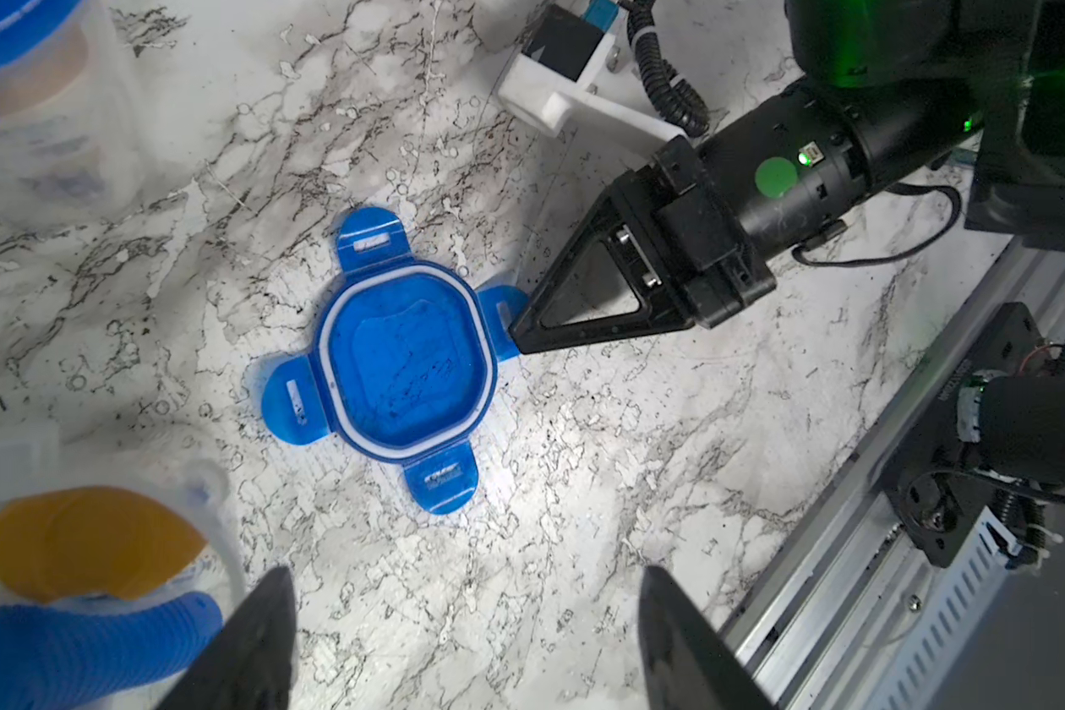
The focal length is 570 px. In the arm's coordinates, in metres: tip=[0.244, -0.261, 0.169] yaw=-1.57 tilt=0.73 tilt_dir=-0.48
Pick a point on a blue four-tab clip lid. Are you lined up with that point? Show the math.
Blue four-tab clip lid: at (395, 381)
Going straight down, the gripper lands at: (315, 461)
Gap right in the image ~ 0.033 m
Gap up in the image ~ 0.030 m
Image right, in the arm's axes = (cos(yaw), sin(yaw)) = (cos(-1.57), sin(-1.57)) = (0.001, -1.000)
Image up, in the arm's axes = (-sin(yaw), cos(yaw)) = (1.000, 0.001)
Move = gap right * image right + gap up * image up = 0.033 * (0.001, -1.000) + 0.030 * (1.000, 0.001) = (0.030, -0.033) m
Target = tip + move = (0.244, -0.261) + (0.030, -0.033) = (0.274, -0.294) m
Distance to move = sqrt(0.030**2 + (-0.033)**2) = 0.045 m
Lined up (within 0.02 m)? 0.045 >= 0.02, so no
